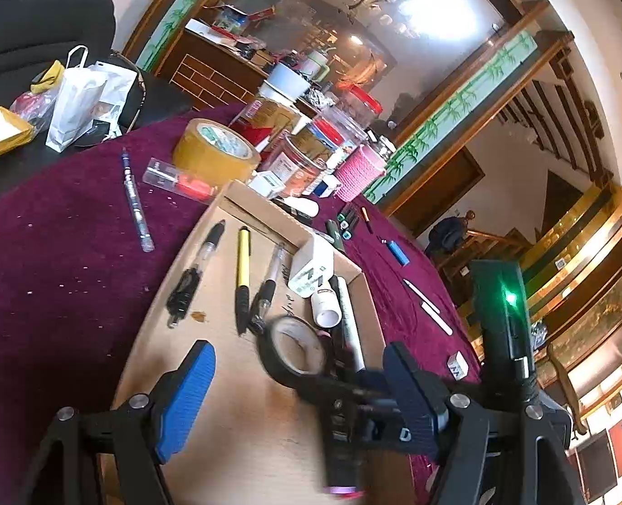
(1) Please tell me the depth of point (445, 122) as seen from the camera.
Solution: Approx. 132.9 cm
(2) Between point (121, 215) and point (142, 294), which is further from where the shot was taken?
Solution: Point (121, 215)
(3) Point (522, 165) or point (430, 209): which one is nearer the camera?
Solution: Point (522, 165)
(4) Work out how far point (366, 343) is from the camera's viewpoint.
Solution: Approx. 28.5 cm
